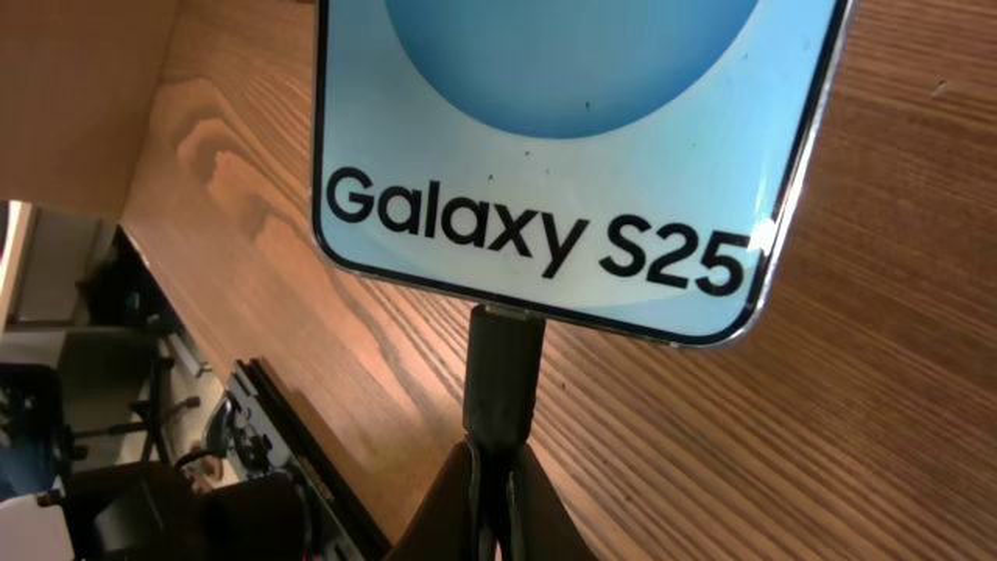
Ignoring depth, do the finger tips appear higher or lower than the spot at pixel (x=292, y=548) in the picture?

higher

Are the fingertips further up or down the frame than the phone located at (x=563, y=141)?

down

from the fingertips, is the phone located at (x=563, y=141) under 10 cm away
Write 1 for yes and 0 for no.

1

